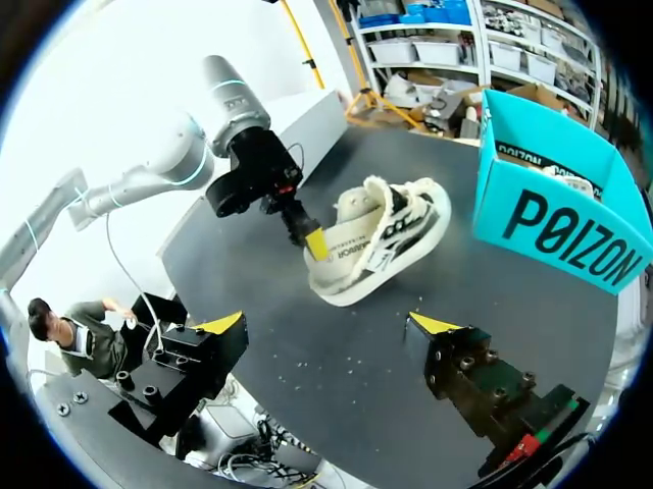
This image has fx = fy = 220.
Find the depth of the sneaker near (380, 237).
(A) 100.3 in (B) 9.5 in (C) 45.6 in (D) 20.8 in
B
Nearer to camera: the surface at (421, 186), or the surface at (217, 292)?
(A) the surface at (421, 186) (B) the surface at (217, 292)
A
Can you see whether the surface at (250, 71) or the surface at (448, 242) is farther from the camera?
(A) the surface at (250, 71) (B) the surface at (448, 242)
A
